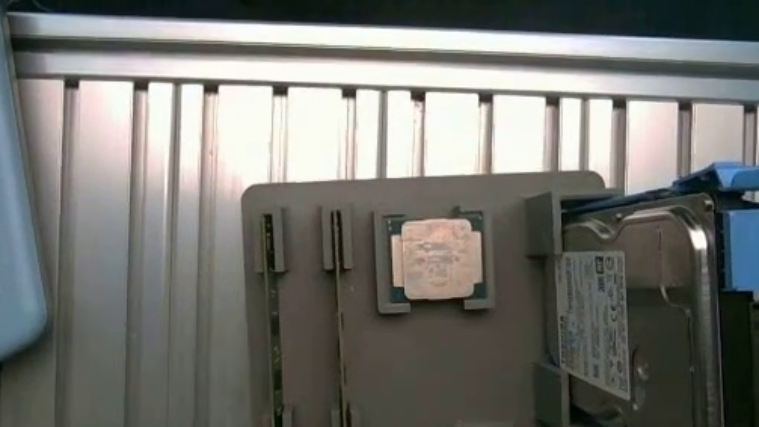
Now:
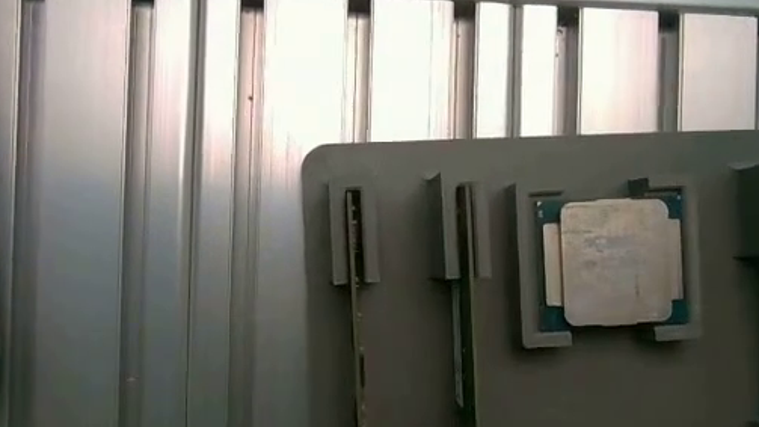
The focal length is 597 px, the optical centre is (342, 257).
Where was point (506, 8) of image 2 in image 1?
[376, 93]
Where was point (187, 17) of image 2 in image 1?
[169, 101]
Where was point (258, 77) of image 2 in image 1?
[215, 138]
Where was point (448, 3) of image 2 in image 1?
[338, 90]
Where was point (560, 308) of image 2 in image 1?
[402, 288]
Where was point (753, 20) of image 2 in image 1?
[542, 98]
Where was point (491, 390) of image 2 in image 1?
[361, 340]
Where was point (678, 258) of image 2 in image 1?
[477, 256]
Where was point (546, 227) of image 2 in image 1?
[393, 236]
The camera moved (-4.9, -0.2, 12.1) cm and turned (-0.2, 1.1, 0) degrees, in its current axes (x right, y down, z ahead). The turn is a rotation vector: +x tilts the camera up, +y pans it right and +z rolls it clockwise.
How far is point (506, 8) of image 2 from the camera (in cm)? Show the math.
Match in image 1: (376, 93)
Lens distortion: small
Without the rotation = (376, 93) rotated by (0.2, -1.1, 0) degrees = (365, 91)
Parallax in x = 365 - 506 = -141 px
Pixels from centre = 365 - 342 = 23 px
Depth = (focal length * move right - pixels from centre * move ahead) / parallax = (597 * (-4.9) - 23 * 12.1) / (-141) = (-2925.3 - 278.3) / (-141) = -3203.6 / (-141) = 22.7 cm
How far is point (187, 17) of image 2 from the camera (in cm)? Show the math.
Match in image 1: (169, 101)
Lens distortion: small
Without the rotation = (169, 101) rotated by (0.2, -1.1, 0) degrees = (156, 98)
Parallax in y = 98 - 17 = 81 px
Pixels from centre = 98 - 257 = -159 px
Depth = (focal length * move down - pixels from centre * move ahead) / parallax = (597 * (-0.2) - (-159) * 12.1) / 81 = (-119.4 - (-1923.9)) / 81 = 1804.5 / 81 = 22.3 cm
